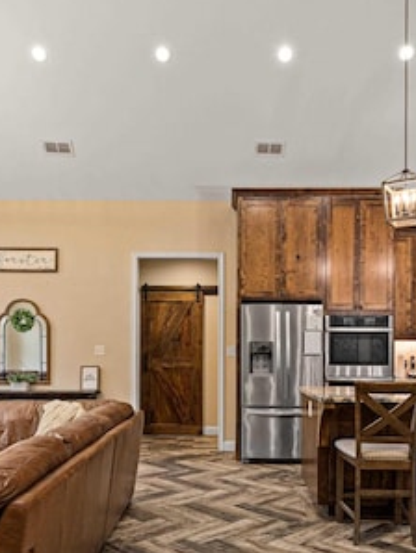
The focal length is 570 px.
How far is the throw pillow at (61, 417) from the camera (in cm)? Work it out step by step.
Opposite edges: (36, 428), (84, 408)
Real span ≈ 36.2 cm
Span in the image = √((84 - 36)² + (428 - 408)²) = 52 px
Depth = focal length × real span / span in the image = 570 × 36.2 / 52 = 396.8 cm
